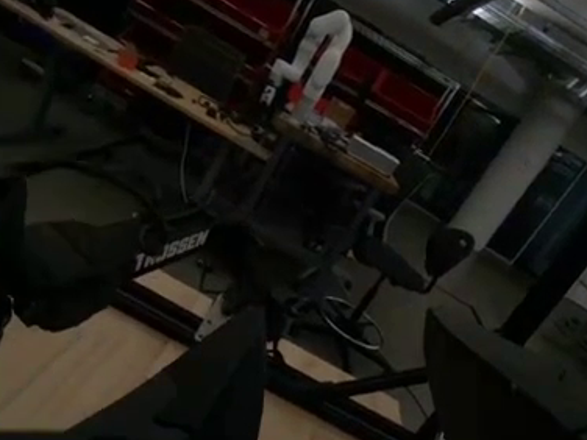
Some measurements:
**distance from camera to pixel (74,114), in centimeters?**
400.9 centimeters

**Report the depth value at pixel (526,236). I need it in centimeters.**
550.5 centimeters

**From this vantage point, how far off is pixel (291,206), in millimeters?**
3393 millimeters

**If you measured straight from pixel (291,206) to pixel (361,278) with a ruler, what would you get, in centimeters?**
94.7 centimeters

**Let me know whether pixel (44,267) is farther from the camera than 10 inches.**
yes

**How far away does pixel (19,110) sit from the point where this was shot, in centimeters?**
357.2 centimeters

